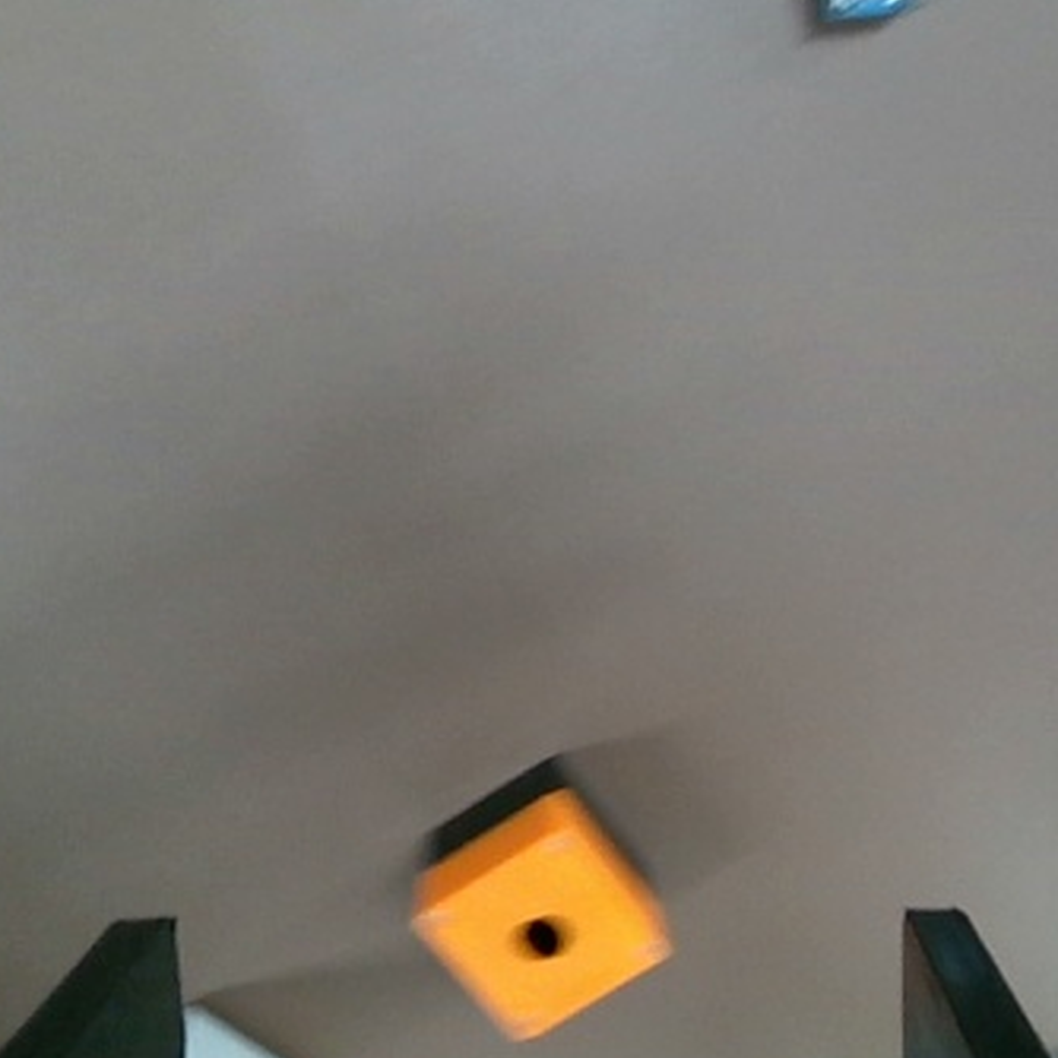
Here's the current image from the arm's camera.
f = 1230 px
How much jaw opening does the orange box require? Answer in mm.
86

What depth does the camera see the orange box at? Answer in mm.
500

